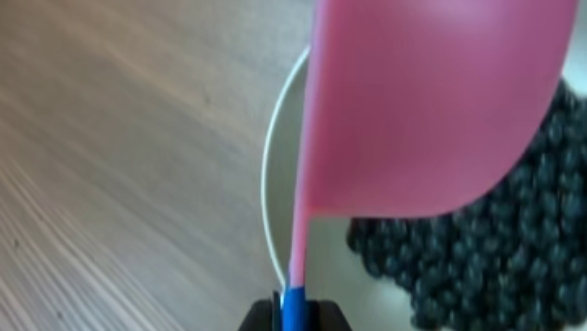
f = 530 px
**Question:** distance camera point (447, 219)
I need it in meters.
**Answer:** 0.222 meters

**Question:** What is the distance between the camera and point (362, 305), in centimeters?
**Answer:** 22.9 centimeters

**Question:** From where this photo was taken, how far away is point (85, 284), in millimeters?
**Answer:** 396 millimeters

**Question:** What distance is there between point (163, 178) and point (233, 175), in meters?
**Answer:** 0.059 meters

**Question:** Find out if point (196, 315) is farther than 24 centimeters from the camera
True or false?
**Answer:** true

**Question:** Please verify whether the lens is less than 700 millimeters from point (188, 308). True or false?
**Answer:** true

